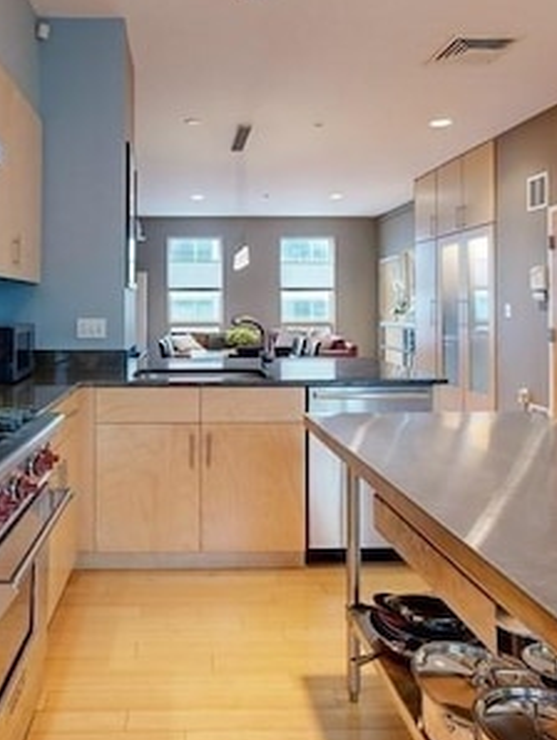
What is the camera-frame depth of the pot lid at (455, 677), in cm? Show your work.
Opposite edges: (412, 657), (489, 657)
Actual size parallel to the image plane ≈ 18.2 cm
Size in pixels = 489 - 412 = 77 px
Focal length ≈ 800 px
Depth = focal length * actual size / size in pixels = 800 * 18.2 / 77 = 189.1 cm
